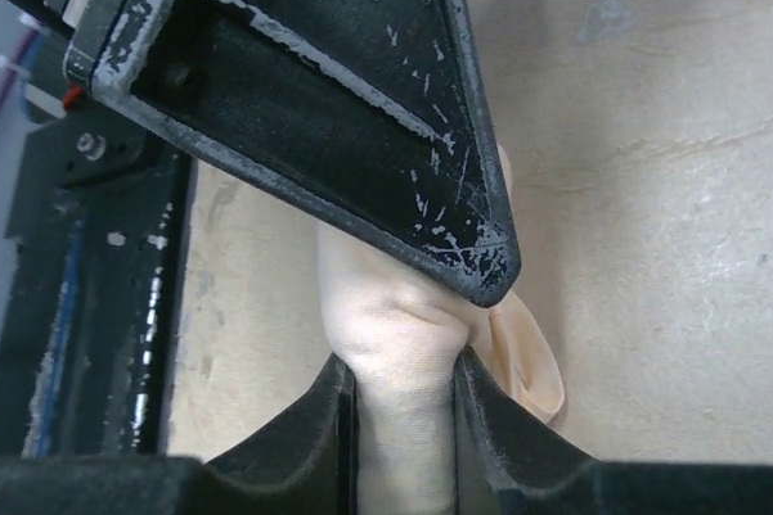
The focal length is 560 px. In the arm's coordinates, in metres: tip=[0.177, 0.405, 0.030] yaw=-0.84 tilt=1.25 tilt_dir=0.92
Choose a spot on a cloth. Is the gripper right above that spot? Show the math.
Cloth: pixel (401, 324)
Going straight down, the gripper lands at: (408, 357)
Error right in the image ≈ 0.012 m
Error up in the image ≈ 0.003 m
Image right, in the arm's axes = (cos(yaw), sin(yaw)) = (cos(-0.84), sin(-0.84)) = (0.667, -0.745)
Image up, in the arm's axes = (-sin(yaw), cos(yaw)) = (0.745, 0.667)
Move = error right * image right + error up * image up = 0.012 * (0.667, -0.745) + 0.003 * (0.745, 0.667) = (0.010, -0.007) m
Goal = tip + move = (0.177, 0.405) + (0.010, -0.007) = (0.187, 0.398) m
Length of the move = sqrt(0.010^2 + (-0.007)^2) = 0.012 m
Lined up (within 0.02 m)? 0.012 < 0.02, so yes
